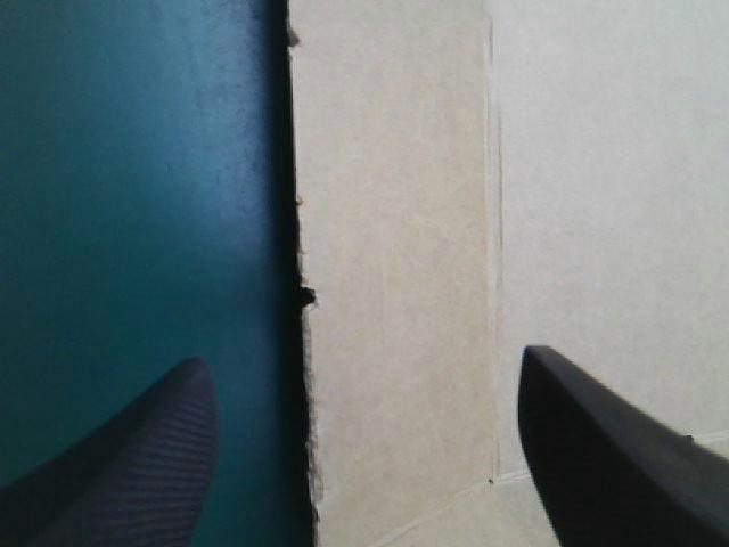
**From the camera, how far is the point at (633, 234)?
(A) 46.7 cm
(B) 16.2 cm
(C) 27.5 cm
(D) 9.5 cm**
C

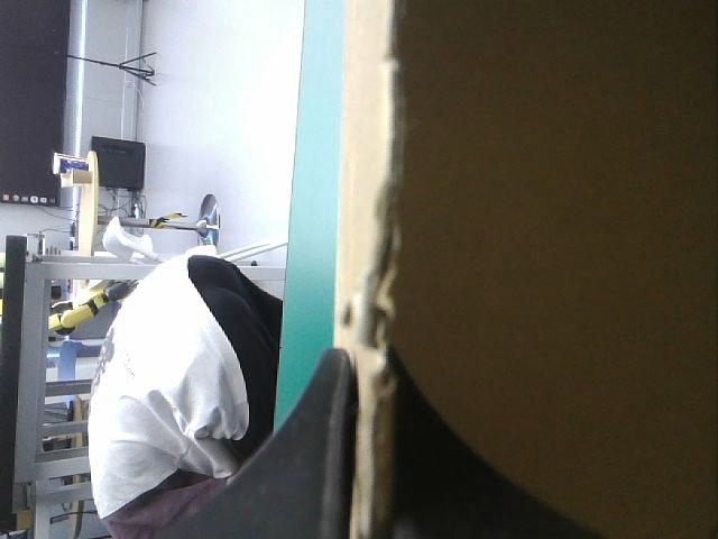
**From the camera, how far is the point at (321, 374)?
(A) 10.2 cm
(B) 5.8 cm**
A

